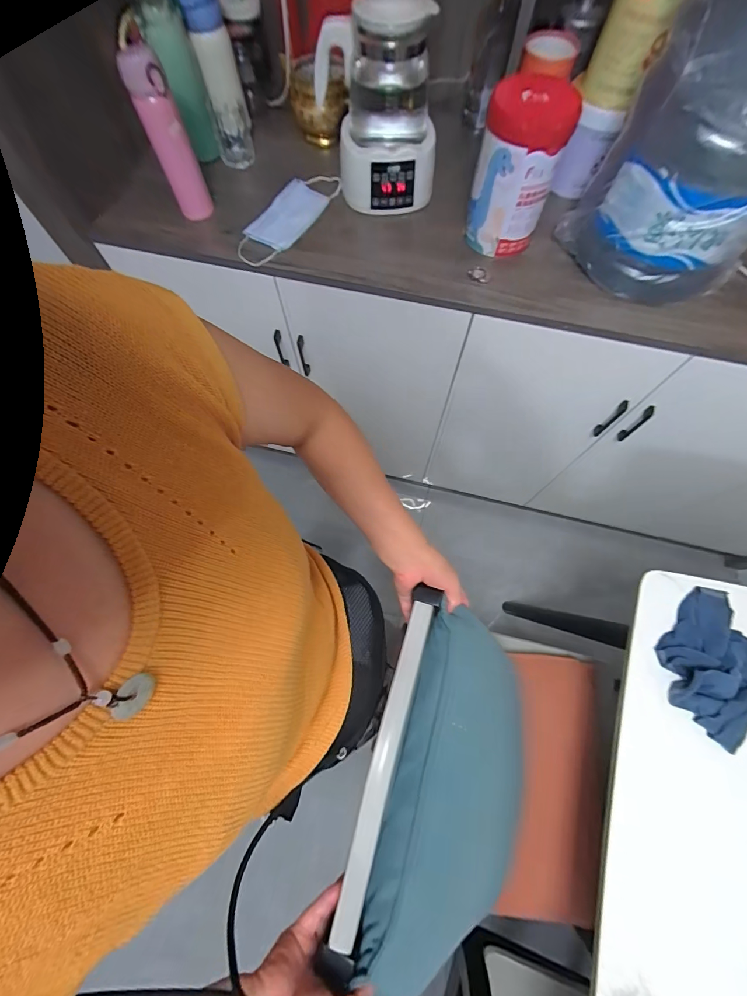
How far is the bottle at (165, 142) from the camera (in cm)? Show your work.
Endpoints: (129, 44), (205, 219)
Actual span ≈ 31.2 cm
Span in pixels = √((205 - 129)² + (219 - 44)²) = 191 px
Focal length ≈ 380 px
Distance = focal length × actual span / span in pixels = 380 × 31.2 / 191 = 62.1 cm
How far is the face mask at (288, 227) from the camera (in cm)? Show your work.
Endpoints: (334, 175), (247, 267)
Actual span ≈ 24.0 cm
Span in pixels = √((334 - 247)² + (267 - 175)²) = 127 px
Distance = focal length × actual span / span in pixels = 380 × 24.0 / 127 = 71.8 cm
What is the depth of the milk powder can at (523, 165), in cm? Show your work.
Endpoints: (543, 74), (497, 258)
Actual span ≈ 31.2 cm
Span in pixels = √((543 - 497)² + (258 - 74)²) = 190 px
Distance = focal length × actual span / span in pixels = 380 × 31.2 / 190 = 62.4 cm
